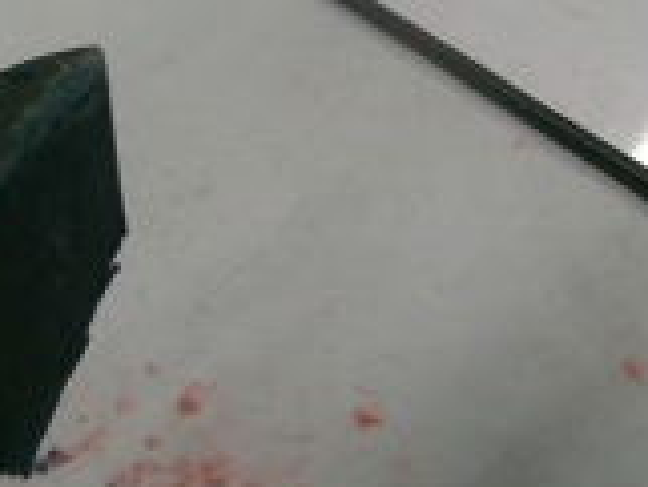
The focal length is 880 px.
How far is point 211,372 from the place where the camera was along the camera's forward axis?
16.3 centimetres

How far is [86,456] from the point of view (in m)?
0.16

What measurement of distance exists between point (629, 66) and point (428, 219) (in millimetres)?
55

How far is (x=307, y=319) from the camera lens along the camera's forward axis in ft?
0.54

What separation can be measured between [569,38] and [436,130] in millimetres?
37

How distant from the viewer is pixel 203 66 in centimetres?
21.0

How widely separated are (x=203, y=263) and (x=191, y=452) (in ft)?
0.13

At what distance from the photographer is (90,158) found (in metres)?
0.10

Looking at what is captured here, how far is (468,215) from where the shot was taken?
170 millimetres

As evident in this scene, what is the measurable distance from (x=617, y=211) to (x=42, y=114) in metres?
0.11

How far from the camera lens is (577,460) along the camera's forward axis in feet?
0.46

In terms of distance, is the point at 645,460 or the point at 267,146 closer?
the point at 645,460

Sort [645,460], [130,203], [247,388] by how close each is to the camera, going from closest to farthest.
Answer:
[645,460]
[247,388]
[130,203]

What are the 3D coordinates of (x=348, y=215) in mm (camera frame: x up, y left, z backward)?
(6, -5, -176)

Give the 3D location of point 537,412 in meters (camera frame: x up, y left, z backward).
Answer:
(-0.028, -0.035, -0.146)

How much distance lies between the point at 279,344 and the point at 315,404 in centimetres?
1.4

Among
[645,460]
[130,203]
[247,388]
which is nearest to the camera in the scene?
[645,460]

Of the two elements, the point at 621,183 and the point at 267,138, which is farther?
the point at 267,138

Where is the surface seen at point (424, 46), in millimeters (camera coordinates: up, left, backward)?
(45, -23, -195)

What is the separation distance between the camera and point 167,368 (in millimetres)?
166

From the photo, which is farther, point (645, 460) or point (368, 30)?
point (368, 30)

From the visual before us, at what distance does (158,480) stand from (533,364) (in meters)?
0.07

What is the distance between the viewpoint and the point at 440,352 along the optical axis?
0.16 meters
